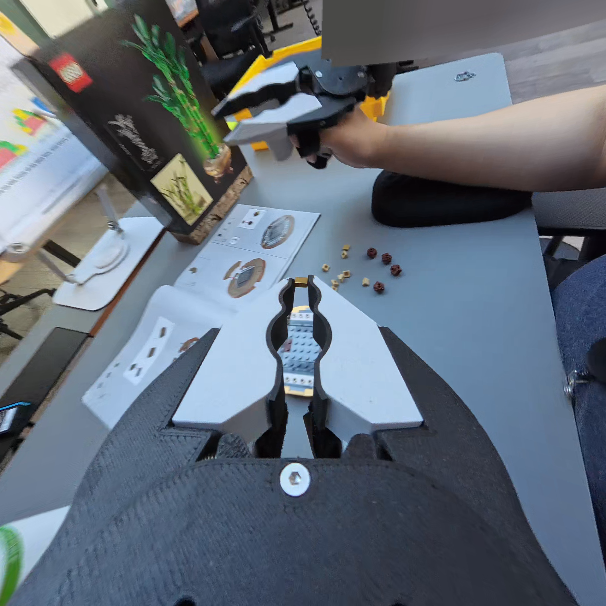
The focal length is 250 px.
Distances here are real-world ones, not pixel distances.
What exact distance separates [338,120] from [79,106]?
284 mm

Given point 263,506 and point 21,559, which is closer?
point 263,506

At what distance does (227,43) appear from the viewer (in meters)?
1.968

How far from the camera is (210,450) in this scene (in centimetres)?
6.0

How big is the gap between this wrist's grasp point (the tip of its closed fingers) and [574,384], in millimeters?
229

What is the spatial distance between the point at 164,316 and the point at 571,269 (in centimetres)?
55.5

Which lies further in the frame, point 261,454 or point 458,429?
point 261,454

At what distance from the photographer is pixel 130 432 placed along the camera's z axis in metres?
0.063

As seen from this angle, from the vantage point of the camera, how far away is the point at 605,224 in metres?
0.324

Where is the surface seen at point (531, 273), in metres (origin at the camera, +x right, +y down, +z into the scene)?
(0.235, -0.030, 0.261)

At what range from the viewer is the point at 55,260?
7.052 ft

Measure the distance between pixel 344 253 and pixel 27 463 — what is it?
0.479 metres

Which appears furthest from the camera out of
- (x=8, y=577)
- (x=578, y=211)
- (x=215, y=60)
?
(x=215, y=60)

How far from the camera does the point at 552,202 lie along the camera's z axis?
0.361 meters

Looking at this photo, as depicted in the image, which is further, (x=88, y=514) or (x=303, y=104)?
(x=303, y=104)

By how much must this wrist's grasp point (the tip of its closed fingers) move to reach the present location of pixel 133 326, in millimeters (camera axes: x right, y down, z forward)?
(-261, 50, 238)

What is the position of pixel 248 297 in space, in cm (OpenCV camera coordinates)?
(-7.5, -0.7, 35.1)

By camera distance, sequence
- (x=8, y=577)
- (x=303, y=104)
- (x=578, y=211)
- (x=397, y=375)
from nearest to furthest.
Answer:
(x=397, y=375) → (x=8, y=577) → (x=303, y=104) → (x=578, y=211)

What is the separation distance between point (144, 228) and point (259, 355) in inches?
22.43

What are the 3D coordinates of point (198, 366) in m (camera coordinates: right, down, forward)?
(-0.033, 0.020, 0.080)

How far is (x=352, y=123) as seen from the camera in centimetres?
28.9

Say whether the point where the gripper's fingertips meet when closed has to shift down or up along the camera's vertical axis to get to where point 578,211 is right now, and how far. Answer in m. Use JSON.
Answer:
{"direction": "up", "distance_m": 0.108}

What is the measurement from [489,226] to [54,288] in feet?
8.247

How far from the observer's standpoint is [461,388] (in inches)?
8.94

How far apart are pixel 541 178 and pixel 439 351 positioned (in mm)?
228

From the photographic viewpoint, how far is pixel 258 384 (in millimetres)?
74

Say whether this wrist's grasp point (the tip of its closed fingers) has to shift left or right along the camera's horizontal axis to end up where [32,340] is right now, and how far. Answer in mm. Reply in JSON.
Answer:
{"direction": "left", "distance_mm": 473}
